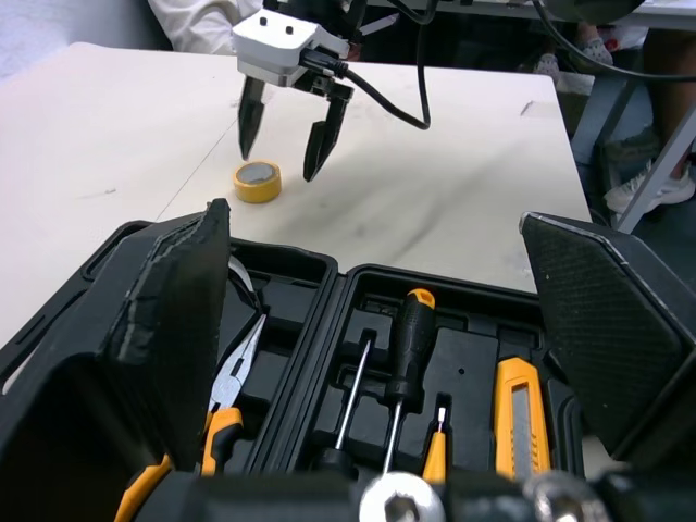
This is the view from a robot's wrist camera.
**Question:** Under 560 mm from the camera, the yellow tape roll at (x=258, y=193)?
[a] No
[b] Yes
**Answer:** [b] Yes

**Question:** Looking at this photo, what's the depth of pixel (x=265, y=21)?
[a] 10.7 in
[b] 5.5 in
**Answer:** [a] 10.7 in

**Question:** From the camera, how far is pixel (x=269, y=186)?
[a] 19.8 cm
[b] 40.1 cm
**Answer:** [b] 40.1 cm

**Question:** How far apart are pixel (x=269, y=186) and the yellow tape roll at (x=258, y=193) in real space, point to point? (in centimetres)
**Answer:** 1.2 cm

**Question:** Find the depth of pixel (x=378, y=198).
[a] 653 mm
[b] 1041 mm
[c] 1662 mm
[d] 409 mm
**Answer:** [d] 409 mm

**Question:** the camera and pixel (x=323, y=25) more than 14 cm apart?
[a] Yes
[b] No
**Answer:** [a] Yes

